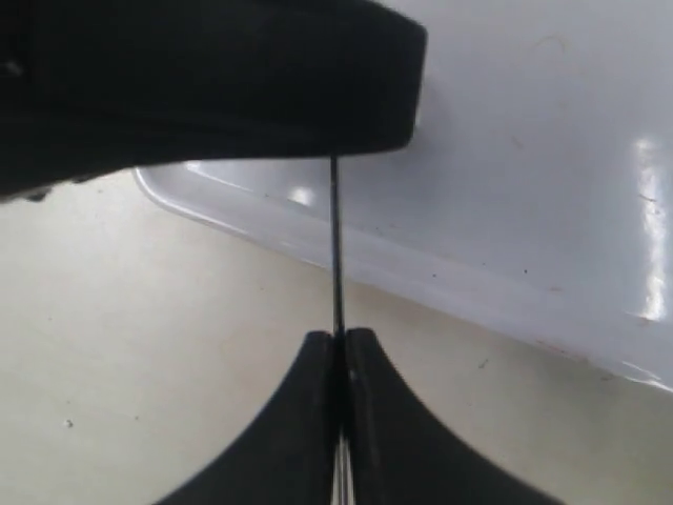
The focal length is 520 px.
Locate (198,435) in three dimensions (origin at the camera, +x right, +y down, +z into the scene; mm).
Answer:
(-60, 90, 230)

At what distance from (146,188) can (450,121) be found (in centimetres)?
13.7

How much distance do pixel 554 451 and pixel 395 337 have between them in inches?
2.65

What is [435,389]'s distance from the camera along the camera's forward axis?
19.8cm

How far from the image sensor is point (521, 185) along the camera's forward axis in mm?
188

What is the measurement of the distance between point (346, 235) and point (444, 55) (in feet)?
0.257

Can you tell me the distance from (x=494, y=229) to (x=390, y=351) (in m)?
0.062

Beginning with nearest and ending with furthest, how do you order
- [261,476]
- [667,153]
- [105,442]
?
[261,476] < [667,153] < [105,442]

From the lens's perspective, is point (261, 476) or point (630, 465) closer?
point (261, 476)

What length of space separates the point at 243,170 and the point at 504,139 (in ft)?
0.354

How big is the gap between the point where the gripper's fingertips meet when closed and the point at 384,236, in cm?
9.1

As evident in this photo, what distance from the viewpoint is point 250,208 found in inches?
8.77

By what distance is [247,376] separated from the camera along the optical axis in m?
0.223

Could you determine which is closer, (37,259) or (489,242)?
(489,242)

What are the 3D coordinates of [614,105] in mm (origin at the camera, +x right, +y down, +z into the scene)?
(96, -43, 179)

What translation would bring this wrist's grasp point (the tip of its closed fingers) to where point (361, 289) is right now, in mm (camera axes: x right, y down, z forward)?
(9, -10, 88)

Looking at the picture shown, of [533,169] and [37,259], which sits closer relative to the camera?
[533,169]

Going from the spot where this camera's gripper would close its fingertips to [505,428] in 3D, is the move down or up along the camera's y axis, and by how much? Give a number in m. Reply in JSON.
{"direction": "down", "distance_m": 0.038}

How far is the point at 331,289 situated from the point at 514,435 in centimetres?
8.6

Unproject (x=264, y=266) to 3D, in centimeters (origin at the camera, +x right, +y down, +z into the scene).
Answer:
(-3.0, 1.5, 22.2)

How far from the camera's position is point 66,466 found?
0.253 meters

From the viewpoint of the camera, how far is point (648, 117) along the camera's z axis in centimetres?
17.6

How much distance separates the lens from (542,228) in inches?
7.31

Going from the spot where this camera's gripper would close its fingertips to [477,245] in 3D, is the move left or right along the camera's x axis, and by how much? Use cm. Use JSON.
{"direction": "right", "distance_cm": 5.1}

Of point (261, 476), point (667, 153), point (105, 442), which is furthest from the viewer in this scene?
point (105, 442)

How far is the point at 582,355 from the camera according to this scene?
0.180 m

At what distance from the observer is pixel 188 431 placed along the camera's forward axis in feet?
0.761
